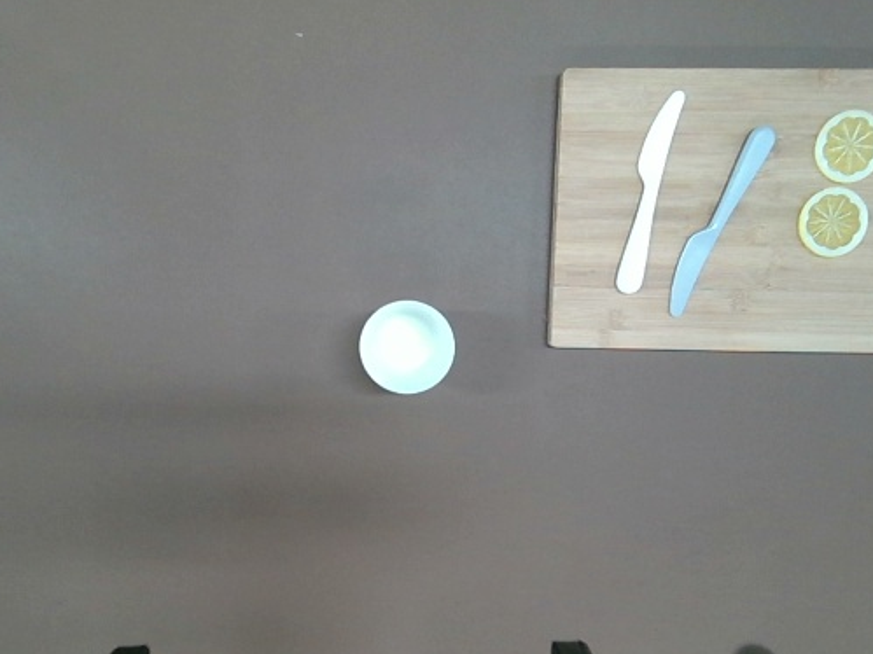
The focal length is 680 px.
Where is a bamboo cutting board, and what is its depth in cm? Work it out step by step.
Pixel: (767, 294)
Edge pixels: (748, 350), (751, 71)
Span in pixels = sqrt((751 - 748)^2 + (350 - 71)^2) = 279 px
Actual span ≈ 24.0 cm
Depth = focal length * actual span / span in pixels = 680 * 24.0 / 279 = 58.5 cm
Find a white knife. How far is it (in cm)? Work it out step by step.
Pixel: (658, 142)
Edge pixels: (623, 293), (669, 97)
Span in pixels = sqrt((669 - 623)^2 + (293 - 97)^2) = 201 px
Actual span ≈ 17.0 cm
Depth = focal length * actual span / span in pixels = 680 * 17.0 / 201 = 57.5 cm
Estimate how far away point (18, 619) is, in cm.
68.8
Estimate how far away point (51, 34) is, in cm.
59.6
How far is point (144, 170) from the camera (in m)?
0.612
